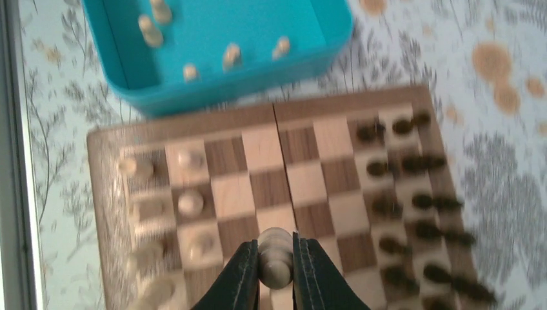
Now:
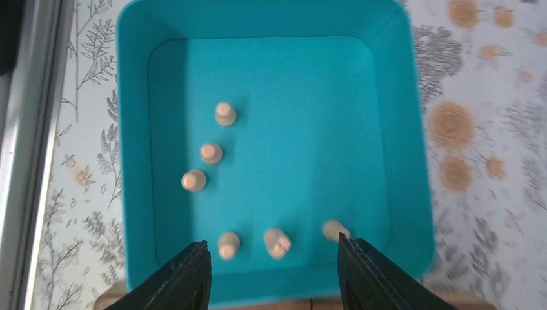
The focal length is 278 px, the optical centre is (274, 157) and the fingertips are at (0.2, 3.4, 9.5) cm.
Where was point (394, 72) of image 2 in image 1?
out of view
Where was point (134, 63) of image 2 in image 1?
out of view
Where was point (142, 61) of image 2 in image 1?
out of view
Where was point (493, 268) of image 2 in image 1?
[422, 68]
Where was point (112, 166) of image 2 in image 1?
[78, 42]
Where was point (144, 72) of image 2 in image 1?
out of view
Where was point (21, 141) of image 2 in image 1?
out of view
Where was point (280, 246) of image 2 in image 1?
[233, 54]
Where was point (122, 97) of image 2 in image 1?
out of view
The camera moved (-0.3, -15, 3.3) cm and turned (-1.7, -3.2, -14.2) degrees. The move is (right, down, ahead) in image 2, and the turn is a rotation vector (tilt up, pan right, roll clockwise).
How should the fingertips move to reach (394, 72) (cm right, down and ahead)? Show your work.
Same point in image 1: out of view, so can't triangulate
Depth ~ 20.1 cm
Right of the camera = (x - centre x) * depth / focal length = (394 - 274) * 20.1 / 278 = 8.7 cm
Down from the camera = (y - centre y) * depth / focal length = (72 - 157) * 20.1 / 278 = -6.1 cm
From the fingertips = (right, down, depth) - fingertips = (8.7, -6.1, 20.1) - (0.2, 3.4, 9.5) = (8.5, -9.5, 10.6) cm
Would closing now pinch that exact spot? no
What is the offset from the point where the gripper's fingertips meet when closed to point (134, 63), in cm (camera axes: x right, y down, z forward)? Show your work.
Same point in image 1: out of view, so can't triangulate
Depth ~ 18.4 cm
Right of the camera ~ -9.4 cm
Down from the camera ~ -6.3 cm
From the fingertips = (right, down, depth) - fingertips = (-9.4, -6.3, 18.4) - (0.2, 3.4, 9.5) = (-9.6, -9.7, 8.9) cm
Would closing now pinch that exact spot? no
